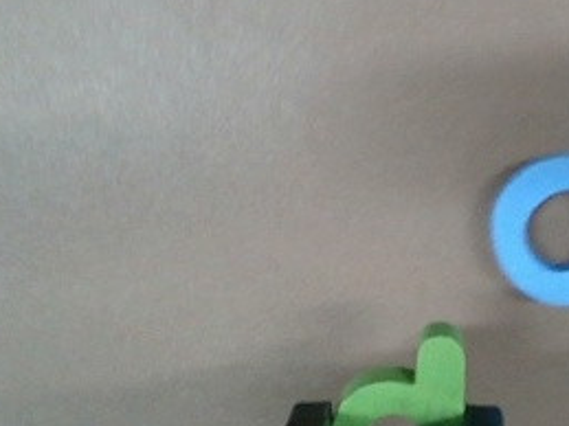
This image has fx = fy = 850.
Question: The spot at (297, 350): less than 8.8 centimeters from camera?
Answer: no

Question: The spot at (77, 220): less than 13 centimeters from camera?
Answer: no

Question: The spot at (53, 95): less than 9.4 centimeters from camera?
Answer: no

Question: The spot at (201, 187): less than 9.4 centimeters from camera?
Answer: no

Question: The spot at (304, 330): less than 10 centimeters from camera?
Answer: no

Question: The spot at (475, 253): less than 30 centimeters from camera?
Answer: yes

